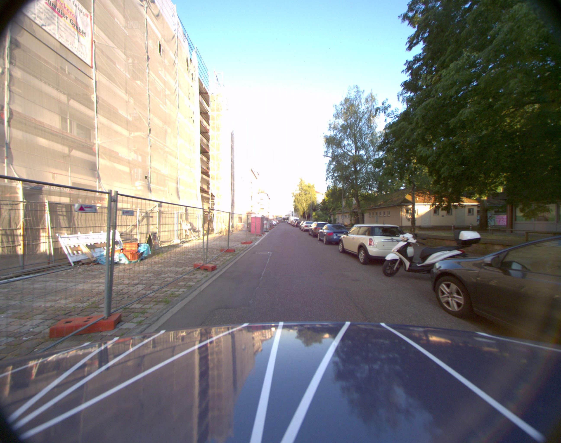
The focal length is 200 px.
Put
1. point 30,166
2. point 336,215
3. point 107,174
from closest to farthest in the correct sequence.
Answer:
point 30,166 → point 107,174 → point 336,215

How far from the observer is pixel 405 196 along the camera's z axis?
26531 millimetres

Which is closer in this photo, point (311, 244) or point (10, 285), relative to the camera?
point (10, 285)

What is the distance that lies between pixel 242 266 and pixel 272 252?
3059 millimetres

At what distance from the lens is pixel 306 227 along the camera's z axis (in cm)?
2541

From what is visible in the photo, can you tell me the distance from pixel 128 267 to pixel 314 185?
70.0m

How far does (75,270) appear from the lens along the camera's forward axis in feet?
20.4

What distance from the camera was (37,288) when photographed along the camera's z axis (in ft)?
15.5

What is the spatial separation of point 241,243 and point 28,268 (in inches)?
384

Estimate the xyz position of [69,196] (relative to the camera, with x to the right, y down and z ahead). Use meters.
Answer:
(-7.08, -0.90, 6.58)

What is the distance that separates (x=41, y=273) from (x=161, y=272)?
9.57 feet

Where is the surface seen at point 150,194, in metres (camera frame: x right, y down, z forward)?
(-7.25, -1.59, 10.85)

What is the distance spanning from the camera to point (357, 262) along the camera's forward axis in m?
7.80

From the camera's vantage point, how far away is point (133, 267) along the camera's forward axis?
6858 millimetres

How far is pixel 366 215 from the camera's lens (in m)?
35.5

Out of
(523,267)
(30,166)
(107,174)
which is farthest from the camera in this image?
(107,174)

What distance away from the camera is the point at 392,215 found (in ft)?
88.8

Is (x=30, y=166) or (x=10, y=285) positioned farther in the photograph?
(x=30, y=166)

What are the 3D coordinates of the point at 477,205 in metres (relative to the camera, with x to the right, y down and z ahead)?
(24.37, -2.23, 24.47)

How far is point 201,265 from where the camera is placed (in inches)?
295

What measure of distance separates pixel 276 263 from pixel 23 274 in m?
7.23

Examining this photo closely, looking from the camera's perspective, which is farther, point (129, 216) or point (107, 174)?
point (129, 216)

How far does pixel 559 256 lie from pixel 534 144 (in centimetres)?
688
